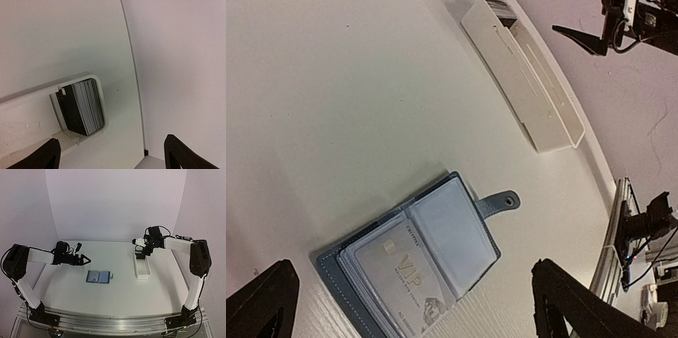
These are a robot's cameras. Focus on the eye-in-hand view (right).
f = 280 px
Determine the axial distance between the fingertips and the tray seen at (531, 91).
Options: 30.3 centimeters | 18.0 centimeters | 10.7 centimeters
30.3 centimeters

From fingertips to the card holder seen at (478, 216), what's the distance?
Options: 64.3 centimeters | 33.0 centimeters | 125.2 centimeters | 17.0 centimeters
17.0 centimeters

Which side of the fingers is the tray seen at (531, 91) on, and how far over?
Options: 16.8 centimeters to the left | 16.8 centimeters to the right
16.8 centimeters to the right

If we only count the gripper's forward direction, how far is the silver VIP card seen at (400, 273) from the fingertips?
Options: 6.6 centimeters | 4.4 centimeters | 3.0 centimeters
6.6 centimeters

